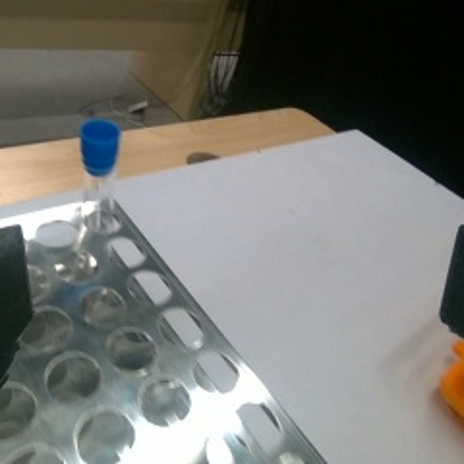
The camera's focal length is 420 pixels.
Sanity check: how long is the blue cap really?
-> 2.3cm
